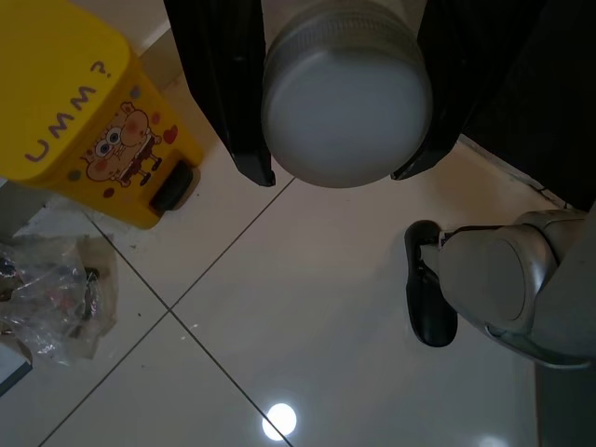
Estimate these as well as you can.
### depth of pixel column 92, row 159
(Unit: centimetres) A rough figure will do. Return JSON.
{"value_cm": 47}

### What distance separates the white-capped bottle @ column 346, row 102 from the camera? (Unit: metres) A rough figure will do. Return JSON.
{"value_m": 0.07}

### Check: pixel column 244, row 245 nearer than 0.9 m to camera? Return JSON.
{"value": true}

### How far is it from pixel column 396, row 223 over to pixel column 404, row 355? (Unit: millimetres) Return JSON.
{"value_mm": 213}

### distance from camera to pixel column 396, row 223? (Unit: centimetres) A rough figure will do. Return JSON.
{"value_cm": 63}

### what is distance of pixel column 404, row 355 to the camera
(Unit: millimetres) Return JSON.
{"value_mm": 566}

